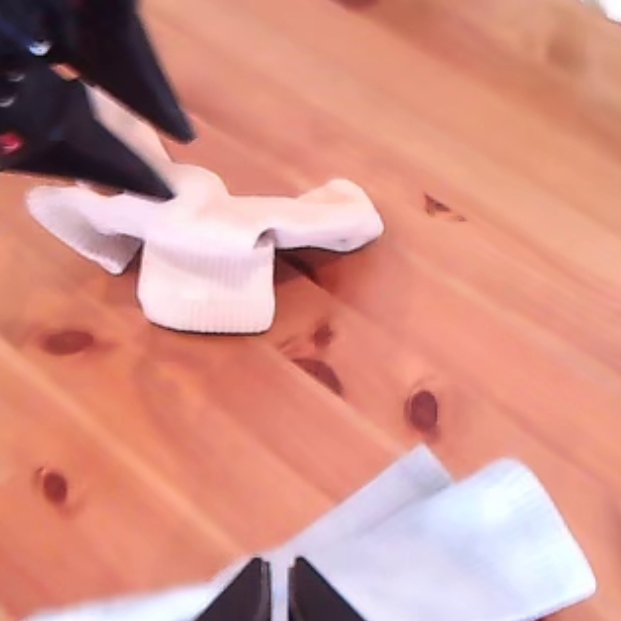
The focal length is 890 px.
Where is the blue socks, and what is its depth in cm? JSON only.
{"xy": [449, 552], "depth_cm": 39.8}
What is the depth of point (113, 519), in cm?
41.8
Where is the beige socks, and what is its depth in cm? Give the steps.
Pixel: (212, 248)
Edges: (163, 327), (217, 176)
Span in pixels = √((217 − 163)² + (327 − 176)²) = 160 px
Actual span ≈ 8.4 cm
Depth = focal length × actual span ÷ span in pixels = 890 × 8.4 ÷ 160 = 46.7 cm
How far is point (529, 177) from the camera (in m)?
0.525
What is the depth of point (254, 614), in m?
0.109
